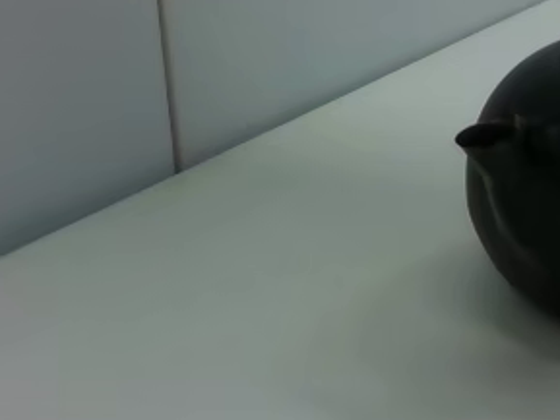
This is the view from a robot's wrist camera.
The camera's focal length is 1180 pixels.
the spot at pixel <175, 250> → the spot at pixel <198, 419> length (cm):
13.1
lens-to-spot at pixel <318, 364> distance (cm):
38.7
which farther the spot at pixel <175, 250> or the spot at pixel <487, 146>:
spot at pixel <175, 250>
range the spot at pixel <318, 364> to the spot at pixel <487, 146> (cm):
9.3
